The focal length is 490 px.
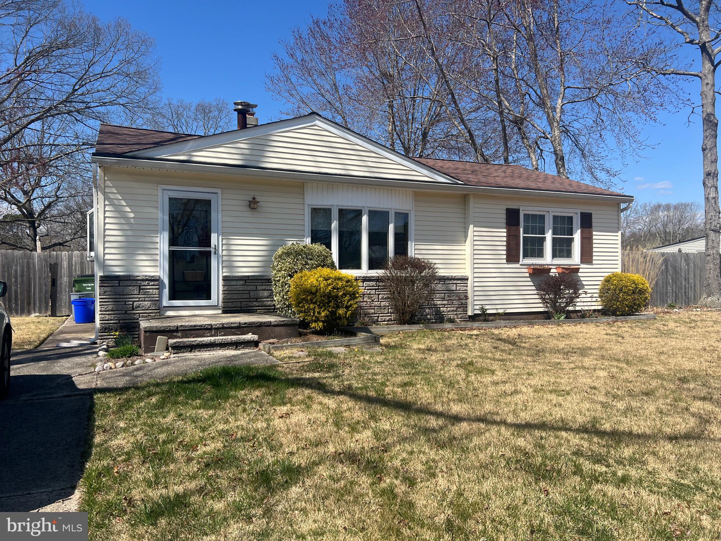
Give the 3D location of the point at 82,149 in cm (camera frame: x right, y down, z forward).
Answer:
(-1110, -483, 1973)

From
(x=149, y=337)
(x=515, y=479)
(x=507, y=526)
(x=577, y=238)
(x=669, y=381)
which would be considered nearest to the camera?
(x=507, y=526)

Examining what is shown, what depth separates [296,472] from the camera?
10.6ft

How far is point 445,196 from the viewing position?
1095 cm

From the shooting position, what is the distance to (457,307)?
11.0m

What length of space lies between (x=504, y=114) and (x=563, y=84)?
2445 mm

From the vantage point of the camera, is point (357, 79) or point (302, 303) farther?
point (357, 79)

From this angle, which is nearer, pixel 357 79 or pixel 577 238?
pixel 577 238

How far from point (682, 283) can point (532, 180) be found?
8.38 meters

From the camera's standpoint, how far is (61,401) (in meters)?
4.94

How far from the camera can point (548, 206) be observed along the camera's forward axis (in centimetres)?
1191

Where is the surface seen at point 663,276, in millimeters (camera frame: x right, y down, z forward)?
(10240, 187, 16656)

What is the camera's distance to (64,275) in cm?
1451

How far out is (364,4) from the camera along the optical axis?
64.5 ft

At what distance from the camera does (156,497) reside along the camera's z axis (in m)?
2.91

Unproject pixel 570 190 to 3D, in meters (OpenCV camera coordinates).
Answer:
(5.15, -1.97, 12.10)

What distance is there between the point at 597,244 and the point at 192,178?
972 cm

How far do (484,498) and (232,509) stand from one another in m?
1.45

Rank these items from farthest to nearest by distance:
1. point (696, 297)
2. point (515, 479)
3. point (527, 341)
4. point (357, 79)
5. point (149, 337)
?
point (357, 79)
point (696, 297)
point (527, 341)
point (149, 337)
point (515, 479)

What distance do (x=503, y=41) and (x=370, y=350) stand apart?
16172 mm

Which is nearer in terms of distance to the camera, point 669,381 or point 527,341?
point 669,381

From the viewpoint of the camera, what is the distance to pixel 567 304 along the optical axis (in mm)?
11305

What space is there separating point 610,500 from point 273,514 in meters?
1.95
